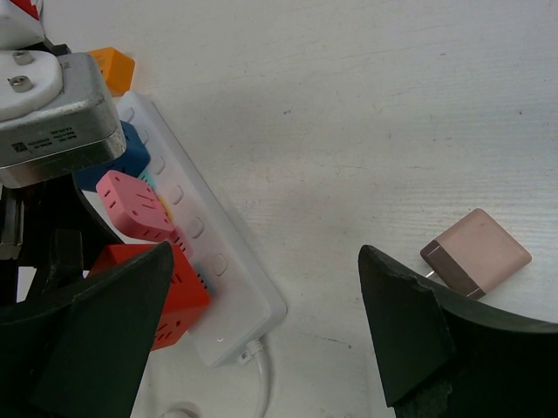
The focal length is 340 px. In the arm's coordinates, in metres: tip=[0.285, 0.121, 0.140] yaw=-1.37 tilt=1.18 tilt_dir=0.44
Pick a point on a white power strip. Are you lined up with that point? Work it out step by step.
White power strip: pixel (247, 306)
Going straight down, the gripper lands at: (354, 268)
Offset right in the picture: about -0.075 m
Offset up in the picture: about -0.029 m
Picture right, in the arm's axes = (cos(yaw), sin(yaw)) = (cos(-1.37), sin(-1.37)) = (0.199, -0.980)
Picture up, in the arm's axes = (-sin(yaw), cos(yaw)) = (0.980, 0.199)
Move = offset right * picture right + offset up * picture up = -0.075 * (0.199, -0.980) + (-0.029) * (0.980, 0.199) = (-0.043, 0.068) m
Goal = tip + move = (0.285, 0.121) + (-0.043, 0.068) = (0.242, 0.189) m
Length of the move = sqrt((-0.043)^2 + 0.068^2) = 0.080 m
Lined up (within 0.02 m)? 0.080 >= 0.02, so no
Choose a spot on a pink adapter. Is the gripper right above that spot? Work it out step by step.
Pink adapter: pixel (136, 212)
Going straight down, the gripper lands at: (354, 268)
Offset right in the picture: about -0.152 m
Offset up in the picture: about 0.043 m
Picture right, in the arm's axes = (cos(yaw), sin(yaw)) = (cos(-1.37), sin(-1.37)) = (0.199, -0.980)
Picture up, in the arm's axes = (-sin(yaw), cos(yaw)) = (0.980, 0.199)
Move = offset right * picture right + offset up * picture up = -0.152 * (0.199, -0.980) + 0.043 * (0.980, 0.199) = (0.012, 0.158) m
Goal = tip + move = (0.285, 0.121) + (0.012, 0.158) = (0.297, 0.279) m
Length of the move = sqrt(0.012^2 + 0.158^2) = 0.158 m
Lined up (within 0.02 m)? 0.158 >= 0.02, so no
